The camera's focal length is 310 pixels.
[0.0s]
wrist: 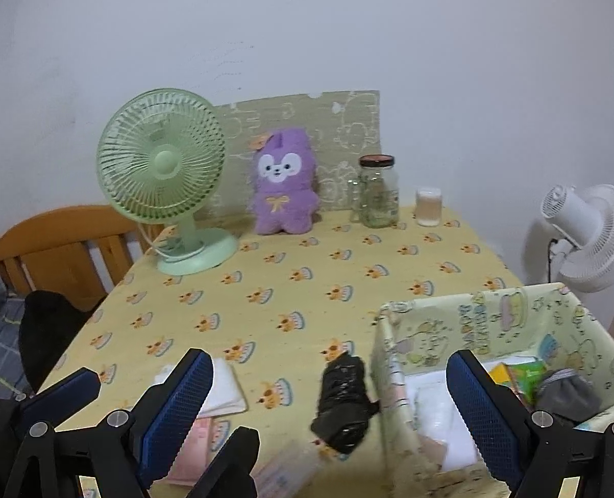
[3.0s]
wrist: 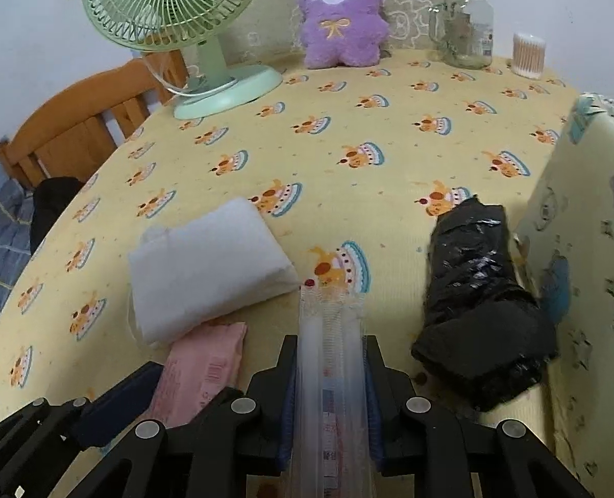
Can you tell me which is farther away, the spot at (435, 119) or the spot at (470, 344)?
The spot at (435, 119).

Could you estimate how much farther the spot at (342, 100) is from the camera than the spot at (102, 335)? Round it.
About 16 centimetres.

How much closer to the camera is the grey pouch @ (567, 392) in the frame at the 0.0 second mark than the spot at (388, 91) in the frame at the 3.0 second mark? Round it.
17 centimetres.

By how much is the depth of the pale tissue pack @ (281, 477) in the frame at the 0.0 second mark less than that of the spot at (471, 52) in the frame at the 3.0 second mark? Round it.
17 centimetres.

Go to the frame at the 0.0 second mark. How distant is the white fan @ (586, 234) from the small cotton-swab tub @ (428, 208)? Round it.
About 41 centimetres.

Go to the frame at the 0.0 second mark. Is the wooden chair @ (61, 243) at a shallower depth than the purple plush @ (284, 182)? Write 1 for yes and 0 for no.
0

